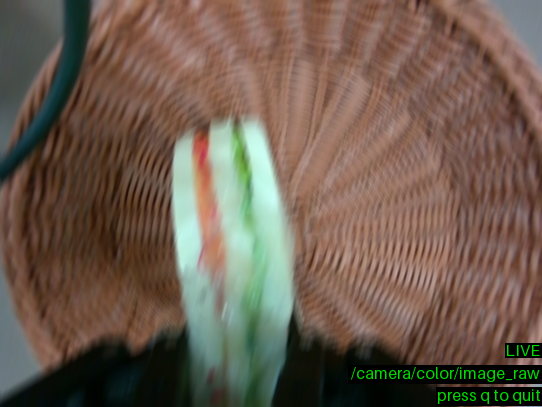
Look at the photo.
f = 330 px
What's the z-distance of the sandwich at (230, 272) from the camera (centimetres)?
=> Approximately 13.0cm.
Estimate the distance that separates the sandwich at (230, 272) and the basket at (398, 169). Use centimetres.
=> Approximately 12.2cm.
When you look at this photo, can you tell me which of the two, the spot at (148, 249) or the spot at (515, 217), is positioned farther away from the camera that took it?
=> The spot at (148, 249).
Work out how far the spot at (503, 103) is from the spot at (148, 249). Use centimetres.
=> Approximately 21.0cm.
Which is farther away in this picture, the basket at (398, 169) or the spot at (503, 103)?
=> The basket at (398, 169).
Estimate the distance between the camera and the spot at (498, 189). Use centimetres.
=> Approximately 17.7cm.
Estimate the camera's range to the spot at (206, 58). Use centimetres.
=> Approximately 18.6cm.
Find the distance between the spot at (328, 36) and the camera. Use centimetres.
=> Approximately 17.8cm.
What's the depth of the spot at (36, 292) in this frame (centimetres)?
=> Approximately 17.7cm.
